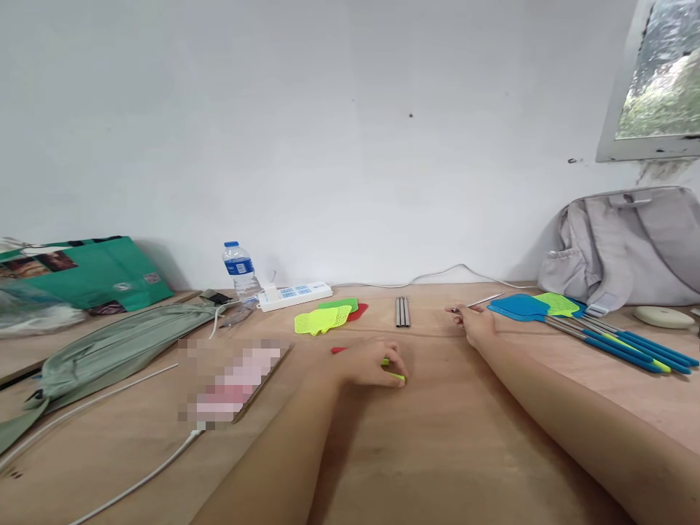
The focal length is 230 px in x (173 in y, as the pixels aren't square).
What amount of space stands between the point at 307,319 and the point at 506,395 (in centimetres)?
42.0

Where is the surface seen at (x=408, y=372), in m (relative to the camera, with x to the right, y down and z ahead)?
(0.093, 0.226, 0.349)

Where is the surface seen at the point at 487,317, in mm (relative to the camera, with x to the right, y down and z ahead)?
(253, 134, 395)

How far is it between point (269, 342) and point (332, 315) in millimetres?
145

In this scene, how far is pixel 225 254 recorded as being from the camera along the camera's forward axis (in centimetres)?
66.6

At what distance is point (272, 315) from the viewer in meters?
0.624

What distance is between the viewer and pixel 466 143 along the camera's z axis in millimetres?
546

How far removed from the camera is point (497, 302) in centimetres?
54.1

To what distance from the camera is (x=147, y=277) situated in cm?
79.2

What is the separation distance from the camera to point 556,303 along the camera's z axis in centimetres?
48.5

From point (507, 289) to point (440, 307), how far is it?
9.97 inches

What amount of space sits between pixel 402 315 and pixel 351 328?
0.125 metres

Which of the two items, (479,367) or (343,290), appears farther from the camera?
(343,290)

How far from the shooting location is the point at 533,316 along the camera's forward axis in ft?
1.506

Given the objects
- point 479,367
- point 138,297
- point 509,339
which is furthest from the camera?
point 138,297

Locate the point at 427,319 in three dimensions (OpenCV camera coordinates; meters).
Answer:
(0.176, 0.169, 0.503)

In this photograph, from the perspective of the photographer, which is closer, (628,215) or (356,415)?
(356,415)

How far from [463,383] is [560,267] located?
1.516ft

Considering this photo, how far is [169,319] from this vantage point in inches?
22.84

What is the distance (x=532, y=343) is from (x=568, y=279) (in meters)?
0.271

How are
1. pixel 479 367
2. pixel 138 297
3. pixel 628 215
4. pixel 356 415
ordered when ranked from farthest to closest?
1. pixel 138 297
2. pixel 628 215
3. pixel 479 367
4. pixel 356 415

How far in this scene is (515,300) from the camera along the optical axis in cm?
53.5
